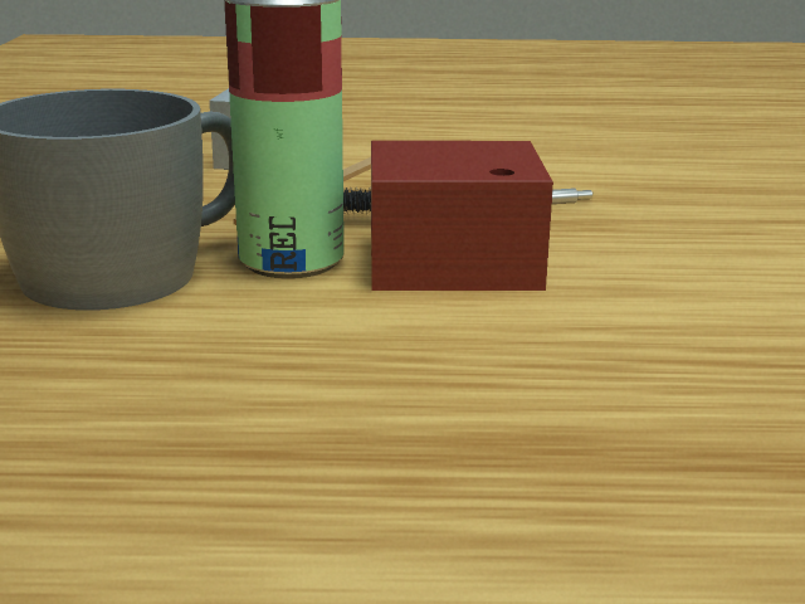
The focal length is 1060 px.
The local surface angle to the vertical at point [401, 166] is 90°.
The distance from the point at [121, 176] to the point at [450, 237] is 6 inches.
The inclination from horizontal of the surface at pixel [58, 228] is 85°.
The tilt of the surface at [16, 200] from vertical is 3°.
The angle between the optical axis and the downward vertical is 67°.
